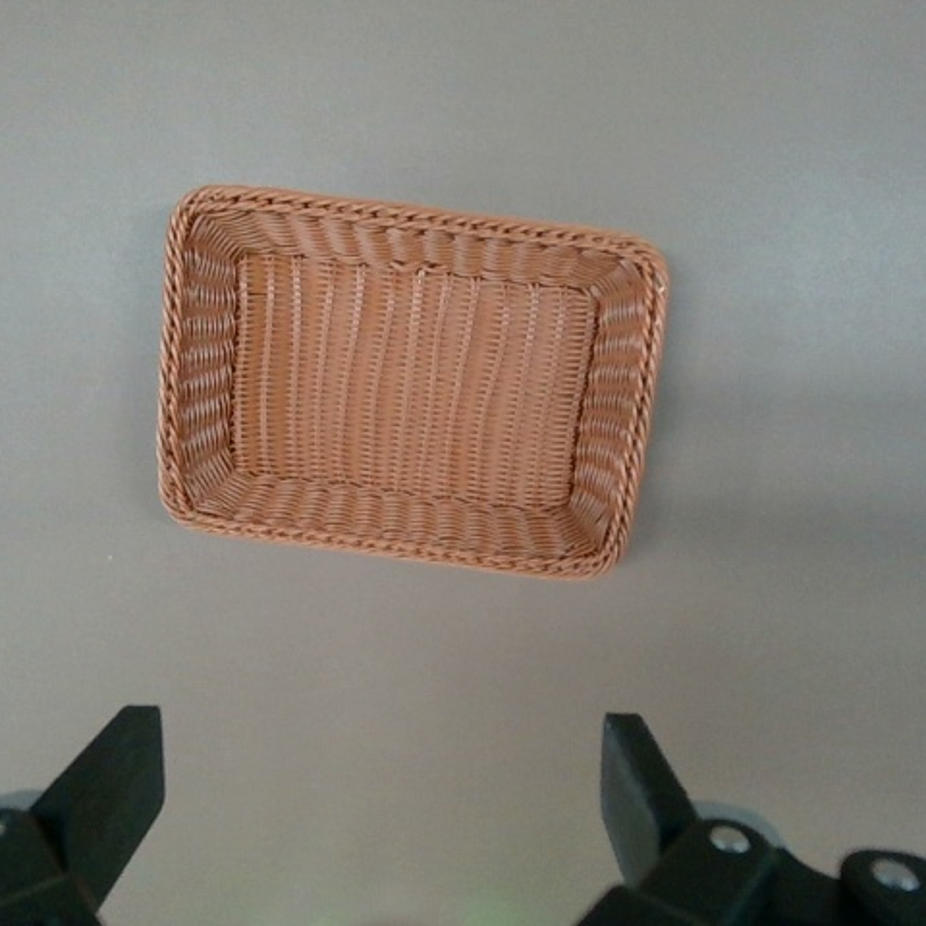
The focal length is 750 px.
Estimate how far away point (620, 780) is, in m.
0.134
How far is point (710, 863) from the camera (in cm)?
9.9
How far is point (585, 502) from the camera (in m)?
0.571
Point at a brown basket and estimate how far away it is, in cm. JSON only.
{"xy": [406, 209], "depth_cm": 50.0}
